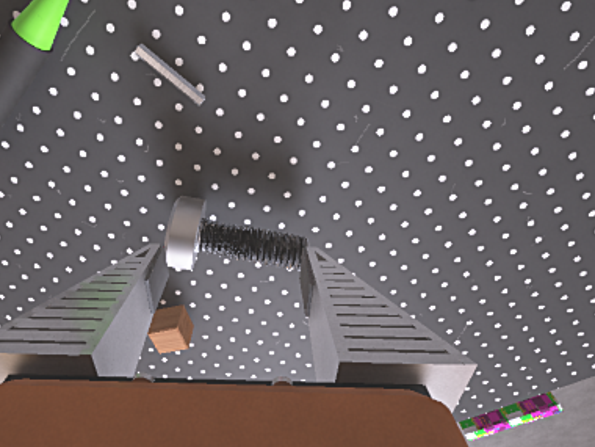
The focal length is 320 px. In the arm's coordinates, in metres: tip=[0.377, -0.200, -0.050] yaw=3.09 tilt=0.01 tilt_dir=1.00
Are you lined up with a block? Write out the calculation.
Block: at (171, 330)
Where the gripper would land: (239, 211)
Gap right in the image ≈ -0.044 m
Gap up in the image ≈ -0.075 m
Image right, in the arm's axes = (cos(yaw), sin(yaw)) = (cos(3.09), sin(3.09)) = (-0.999, 0.052)
Image up, in the arm's axes = (-sin(yaw), cos(yaw)) = (-0.052, -0.999)
Move = gap right * image right + gap up * image up = -0.044 * (-0.999, 0.052) + (-0.075) * (-0.052, -0.999) = (0.048, 0.073) m
New position = tip + move = (0.377, -0.200) + (0.048, 0.073) = (0.425, -0.127) m
Distance to move = sqrt(0.048^2 + 0.073^2) = 0.087 m
Lined up (within 0.02 m)? 0.087 >= 0.02, so no
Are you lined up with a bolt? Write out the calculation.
Bolt: at (224, 239)
Where the gripper would land: (239, 211)
Gap right in the image ≈ -0.007 m
Gap up in the image ≈ -0.003 m
Image right, in the arm's axes = (cos(yaw), sin(yaw)) = (cos(3.09), sin(3.09)) = (-0.999, 0.052)
Image up, in the arm's axes = (-sin(yaw), cos(yaw)) = (-0.052, -0.999)
Move = gap right * image right + gap up * image up = -0.007 * (-0.999, 0.052) + (-0.003) * (-0.052, -0.999) = (0.007, 0.003) m
New position = tip + move = (0.377, -0.200) + (0.007, 0.003) = (0.384, -0.197) m
Distance to move = sqrt(0.007^2 + 0.003^2) = 0.008 m
Lined up (within 0.02 m)? 0.008 < 0.02, so yes
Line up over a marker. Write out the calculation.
Marker: at (5, 76)
Where the gripper would land: (239, 211)
Gap right in the image ≈ -0.100 m
Gap up in the image ≈ 0.074 m
Image right, in the arm's axes = (cos(yaw), sin(yaw)) = (cos(3.09), sin(3.09)) = (-0.999, 0.052)
Image up, in the arm's axes = (-sin(yaw), cos(yaw)) = (-0.052, -0.999)
Move = gap right * image right + gap up * image up = -0.100 * (-0.999, 0.052) + 0.074 * (-0.052, -0.999) = (0.096, -0.079) m
New position = tip + move = (0.377, -0.200) + (0.096, -0.079) = (0.473, -0.279) m
Distance to move = sqrt(0.096^2 + (-0.079)^2) = 0.124 m
Already lined up (within 0.02 m)? 0.124 >= 0.02, so no
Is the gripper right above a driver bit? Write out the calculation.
Driver bit: at (169, 74)
Where the gripper would land: (239, 211)
Gap right in the image ≈ -0.032 m
Gap up in the image ≈ 0.073 m
Image right, in the arm's axes = (cos(yaw), sin(yaw)) = (cos(3.09), sin(3.09)) = (-0.999, 0.052)
Image up, in the arm's axes = (-sin(yaw), cos(yaw)) = (-0.052, -0.999)
Move = gap right * image right + gap up * image up = -0.032 * (-0.999, 0.052) + 0.073 * (-0.052, -0.999) = (0.028, -0.075) m
New position = tip + move = (0.377, -0.200) + (0.028, -0.075) = (0.405, -0.275) m
Distance to move = sqrt(0.028^2 + (-0.075)^2) = 0.080 m
Lined up (within 0.02 m)? 0.080 >= 0.02, so no
